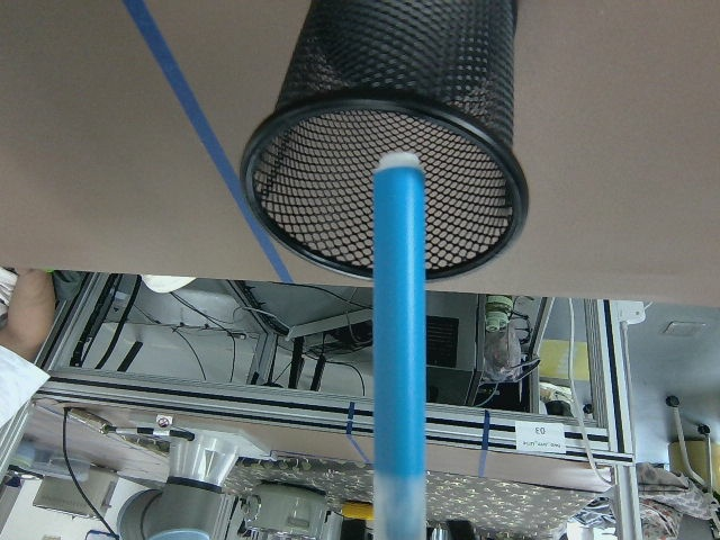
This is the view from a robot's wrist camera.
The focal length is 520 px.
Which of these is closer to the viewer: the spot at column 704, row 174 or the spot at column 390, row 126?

the spot at column 390, row 126

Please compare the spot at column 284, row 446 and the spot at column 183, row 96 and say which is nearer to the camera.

the spot at column 183, row 96

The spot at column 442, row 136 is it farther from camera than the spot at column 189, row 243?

no

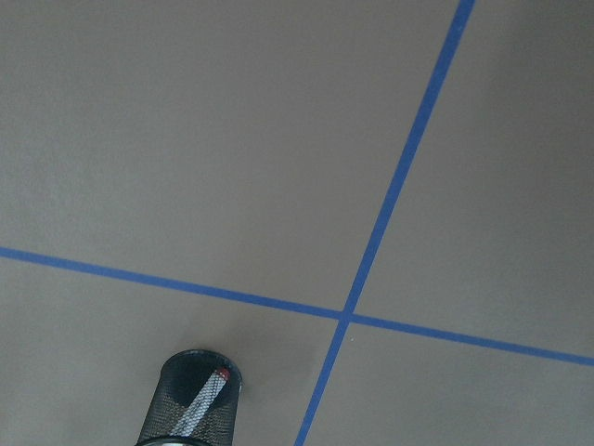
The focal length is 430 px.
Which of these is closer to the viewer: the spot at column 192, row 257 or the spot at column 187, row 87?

the spot at column 187, row 87

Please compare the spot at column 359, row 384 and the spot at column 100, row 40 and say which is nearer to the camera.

the spot at column 100, row 40

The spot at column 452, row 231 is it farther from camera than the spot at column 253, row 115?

yes

